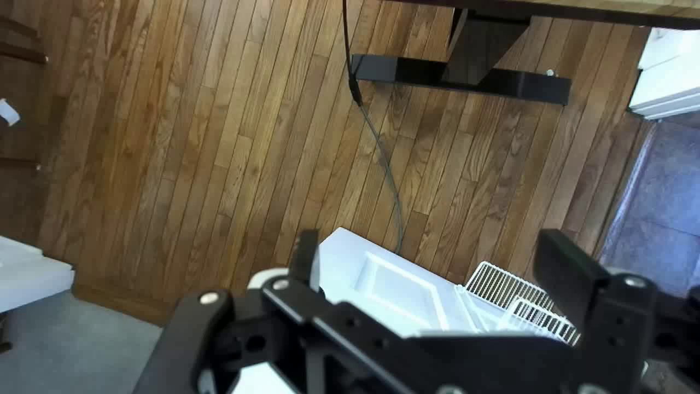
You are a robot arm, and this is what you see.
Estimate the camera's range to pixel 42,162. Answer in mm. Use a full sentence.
Along the camera's viewing axis, pixel 42,162 is 1466 mm out.

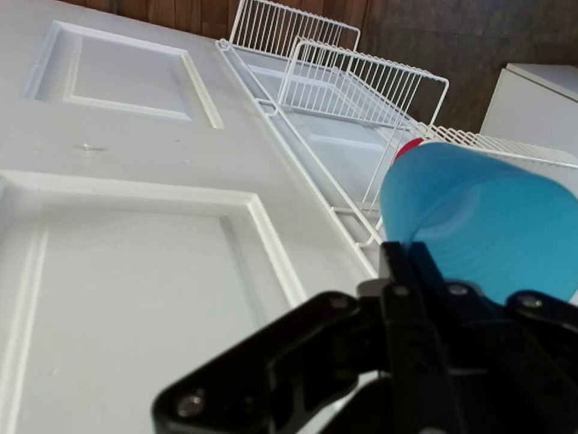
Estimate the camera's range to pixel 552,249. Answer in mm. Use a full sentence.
Along the camera's viewing axis, pixel 552,249 is 176 mm out.

